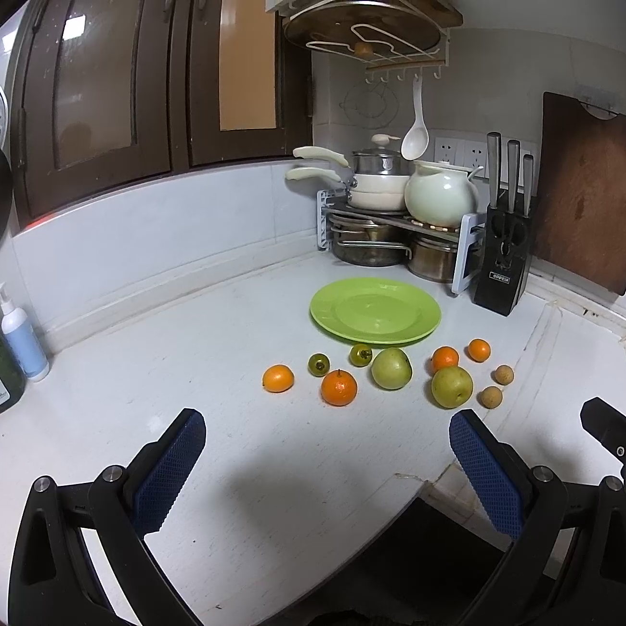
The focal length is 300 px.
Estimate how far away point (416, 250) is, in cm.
62.4
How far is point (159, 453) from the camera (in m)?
0.07
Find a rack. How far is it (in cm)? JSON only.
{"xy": [332, 201], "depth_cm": 72.2}
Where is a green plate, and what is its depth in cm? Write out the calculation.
Position in the image: (377, 311)
Endpoints: (310, 303), (440, 319)
Span in pixels = √((440 - 310)² + (319 - 303)²) = 131 px
Physical span ≈ 21.8 cm
Depth = focal length × physical span / span in pixels = 300 × 21.8 / 131 = 49.9 cm
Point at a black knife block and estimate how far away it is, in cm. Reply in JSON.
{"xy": [503, 272], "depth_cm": 47.8}
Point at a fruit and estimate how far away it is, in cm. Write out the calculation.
Position in the image: (391, 370)
Endpoints: (382, 350), (399, 388)
Span in pixels = √((399 - 382)² + (388 - 350)²) = 42 px
Physical span ≈ 5.0 cm
Depth = focal length × physical span / span in pixels = 300 × 5.0 / 42 = 35.7 cm
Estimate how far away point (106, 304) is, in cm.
47.0
